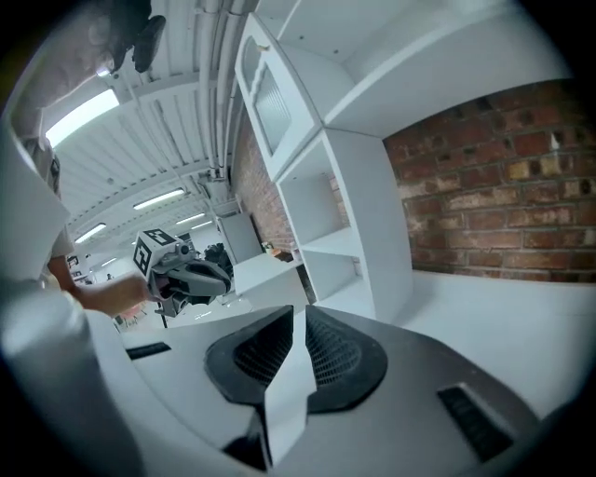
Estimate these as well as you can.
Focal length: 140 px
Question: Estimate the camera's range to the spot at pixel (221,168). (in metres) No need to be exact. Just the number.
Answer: 2.44

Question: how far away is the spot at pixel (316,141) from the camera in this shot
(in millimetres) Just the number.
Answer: 253

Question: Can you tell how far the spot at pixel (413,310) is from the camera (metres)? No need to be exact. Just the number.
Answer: 0.32

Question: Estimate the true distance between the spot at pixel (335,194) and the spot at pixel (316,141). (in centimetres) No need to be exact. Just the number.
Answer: 36

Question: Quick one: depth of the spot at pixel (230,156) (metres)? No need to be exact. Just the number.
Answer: 2.49

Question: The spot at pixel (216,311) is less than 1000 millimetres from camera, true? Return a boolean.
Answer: False

